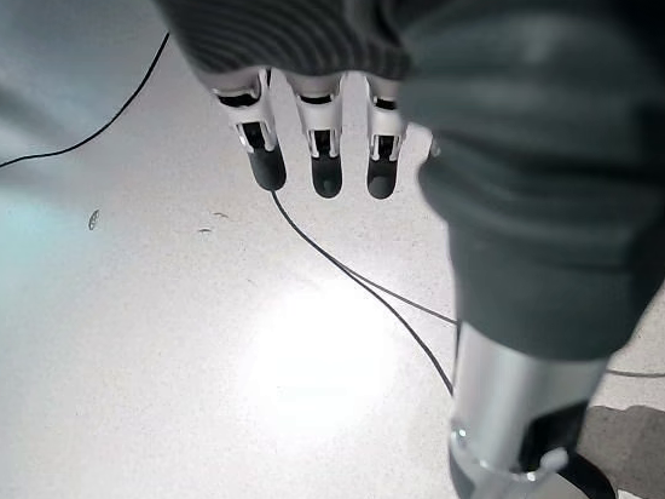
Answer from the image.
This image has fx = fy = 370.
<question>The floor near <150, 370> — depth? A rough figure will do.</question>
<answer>78 cm.</answer>
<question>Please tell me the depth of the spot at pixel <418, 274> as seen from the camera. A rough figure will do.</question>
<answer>59 cm.</answer>
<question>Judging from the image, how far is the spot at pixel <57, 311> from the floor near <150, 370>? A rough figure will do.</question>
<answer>37 cm.</answer>
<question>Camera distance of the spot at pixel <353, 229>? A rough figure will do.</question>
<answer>66 cm.</answer>
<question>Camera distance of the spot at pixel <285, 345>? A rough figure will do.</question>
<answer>66 cm.</answer>
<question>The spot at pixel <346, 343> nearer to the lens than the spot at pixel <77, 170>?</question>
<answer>Yes.</answer>
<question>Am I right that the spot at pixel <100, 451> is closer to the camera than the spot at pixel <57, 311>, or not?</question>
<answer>Yes.</answer>
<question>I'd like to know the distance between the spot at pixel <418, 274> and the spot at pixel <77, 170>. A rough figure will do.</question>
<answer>99 cm.</answer>
